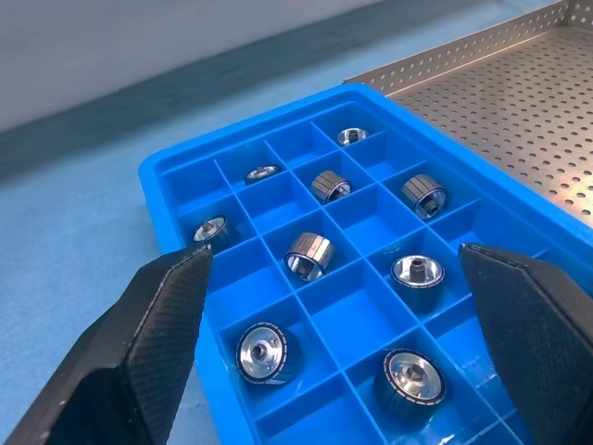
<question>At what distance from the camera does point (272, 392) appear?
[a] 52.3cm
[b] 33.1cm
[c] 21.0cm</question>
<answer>c</answer>
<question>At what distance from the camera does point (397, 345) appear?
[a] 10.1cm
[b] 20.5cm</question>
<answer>b</answer>
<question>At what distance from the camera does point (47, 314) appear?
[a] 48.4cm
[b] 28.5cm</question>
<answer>b</answer>
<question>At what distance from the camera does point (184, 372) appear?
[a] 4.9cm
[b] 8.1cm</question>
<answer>b</answer>
